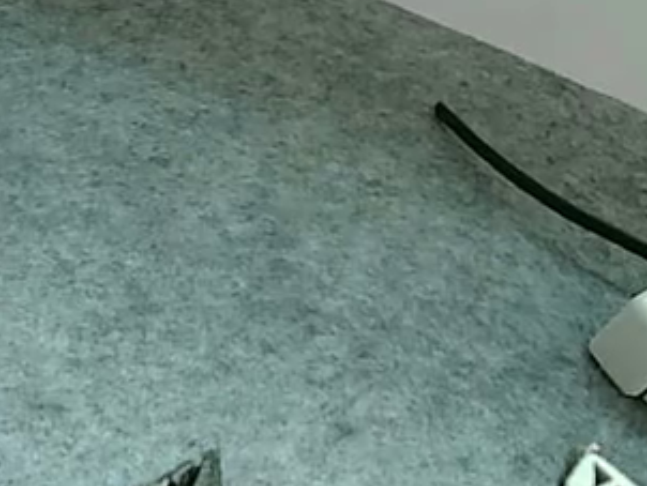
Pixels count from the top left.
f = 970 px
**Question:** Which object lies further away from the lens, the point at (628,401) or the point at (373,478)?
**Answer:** Between the point at (628,401) and the point at (373,478), the more distant from the lens is the point at (628,401).

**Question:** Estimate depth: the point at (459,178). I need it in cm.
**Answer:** The point at (459,178) is at a depth of 34.7 centimetres.

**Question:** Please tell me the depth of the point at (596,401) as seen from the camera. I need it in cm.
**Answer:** Seen from the camera, the point at (596,401) lies at a depth of 28.3 centimetres.

